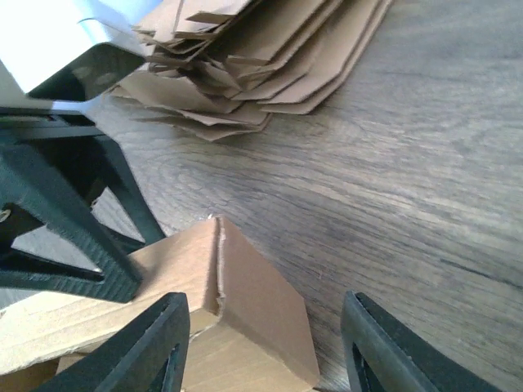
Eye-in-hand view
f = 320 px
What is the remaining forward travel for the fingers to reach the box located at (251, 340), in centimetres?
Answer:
2.3 cm in the pointing direction.
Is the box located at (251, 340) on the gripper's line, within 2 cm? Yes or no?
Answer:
no
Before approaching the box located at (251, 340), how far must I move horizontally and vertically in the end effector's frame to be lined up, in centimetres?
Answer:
The gripper should go 0.6 cm to the left and 3.9 cm down.
